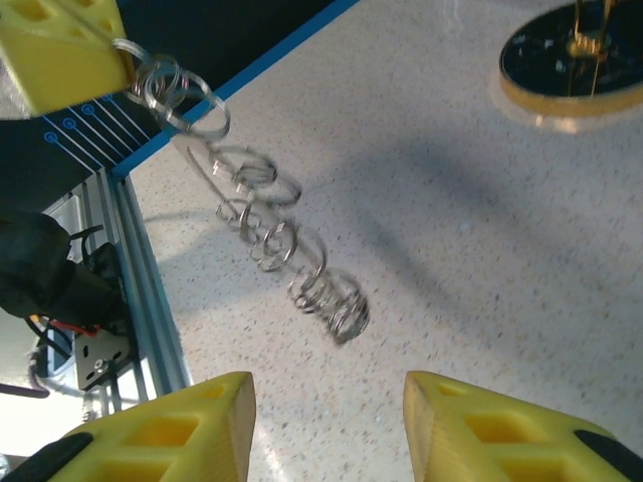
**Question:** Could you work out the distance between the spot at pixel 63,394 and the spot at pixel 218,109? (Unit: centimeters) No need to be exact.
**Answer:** 45 centimeters

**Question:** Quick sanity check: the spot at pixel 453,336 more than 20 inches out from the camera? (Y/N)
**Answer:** N

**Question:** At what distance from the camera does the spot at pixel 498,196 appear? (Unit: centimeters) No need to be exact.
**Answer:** 34 centimeters

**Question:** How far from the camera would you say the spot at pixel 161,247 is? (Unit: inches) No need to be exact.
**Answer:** 19 inches

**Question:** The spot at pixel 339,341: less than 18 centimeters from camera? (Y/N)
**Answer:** N

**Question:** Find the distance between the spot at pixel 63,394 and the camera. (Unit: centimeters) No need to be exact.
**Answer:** 42 centimeters

